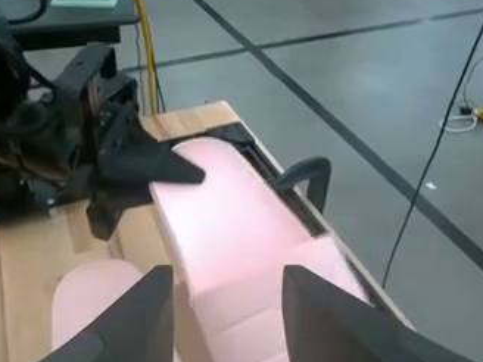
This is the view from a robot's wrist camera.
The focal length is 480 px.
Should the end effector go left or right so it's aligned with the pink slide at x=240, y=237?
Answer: right
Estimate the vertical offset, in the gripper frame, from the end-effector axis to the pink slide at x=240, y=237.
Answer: 7.7 centimeters down
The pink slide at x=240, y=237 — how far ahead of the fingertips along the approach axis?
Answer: about 18.6 centimeters
